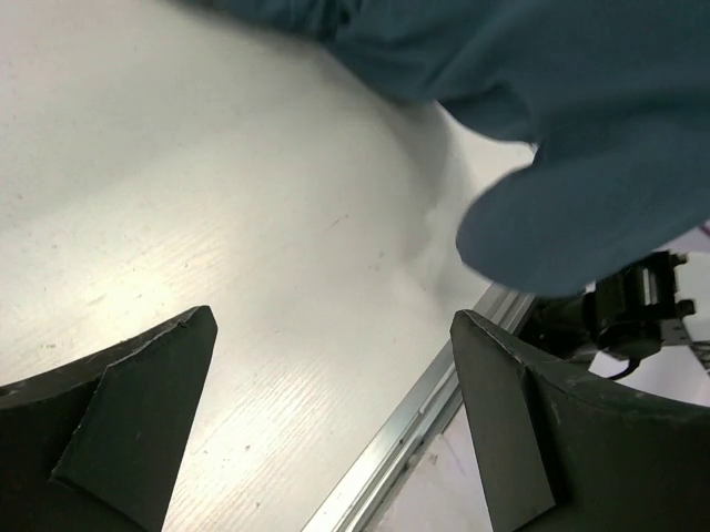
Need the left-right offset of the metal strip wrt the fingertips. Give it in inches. right: 0.3
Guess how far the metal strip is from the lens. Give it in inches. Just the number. 12.8
